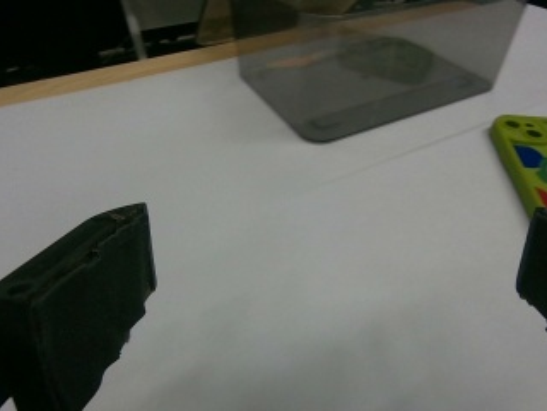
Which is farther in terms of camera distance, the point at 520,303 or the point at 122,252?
the point at 520,303

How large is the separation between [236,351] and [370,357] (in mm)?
63

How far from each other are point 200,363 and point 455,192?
196 mm

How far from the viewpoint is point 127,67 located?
17.26 inches

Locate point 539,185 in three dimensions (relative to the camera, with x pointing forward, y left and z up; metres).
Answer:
(0.236, -0.180, 0.013)

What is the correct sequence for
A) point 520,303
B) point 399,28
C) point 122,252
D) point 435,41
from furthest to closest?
point 435,41, point 399,28, point 520,303, point 122,252

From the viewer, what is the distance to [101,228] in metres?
0.077

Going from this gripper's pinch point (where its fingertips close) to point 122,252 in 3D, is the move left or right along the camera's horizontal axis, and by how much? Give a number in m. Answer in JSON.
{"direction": "left", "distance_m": 0.049}

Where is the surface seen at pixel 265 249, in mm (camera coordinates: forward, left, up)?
(222, 4, -26)

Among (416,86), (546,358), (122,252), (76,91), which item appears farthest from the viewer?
(76,91)

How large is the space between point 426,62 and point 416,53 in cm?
1.6

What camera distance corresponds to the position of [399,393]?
0.524 feet

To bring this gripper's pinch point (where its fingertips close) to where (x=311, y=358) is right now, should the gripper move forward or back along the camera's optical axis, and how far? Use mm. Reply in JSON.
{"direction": "forward", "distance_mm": 61}

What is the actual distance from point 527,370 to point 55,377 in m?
0.191

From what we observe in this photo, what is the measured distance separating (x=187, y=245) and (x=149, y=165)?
0.296ft

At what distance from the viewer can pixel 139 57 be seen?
153.7 centimetres

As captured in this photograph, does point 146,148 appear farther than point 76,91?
No

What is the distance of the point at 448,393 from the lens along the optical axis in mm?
158

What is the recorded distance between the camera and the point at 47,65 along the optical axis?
59.77 inches

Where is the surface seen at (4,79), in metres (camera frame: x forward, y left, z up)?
(1.571, 1.089, 0.511)

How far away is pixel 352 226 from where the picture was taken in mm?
232

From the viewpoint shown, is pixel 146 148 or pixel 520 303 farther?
pixel 146 148

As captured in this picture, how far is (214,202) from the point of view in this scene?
0.252 metres

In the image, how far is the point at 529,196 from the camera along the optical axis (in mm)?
232

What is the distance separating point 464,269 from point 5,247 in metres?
0.270

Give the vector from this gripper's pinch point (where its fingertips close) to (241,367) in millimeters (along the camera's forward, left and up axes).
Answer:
(60, 33, -68)

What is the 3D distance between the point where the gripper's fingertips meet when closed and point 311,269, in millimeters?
102
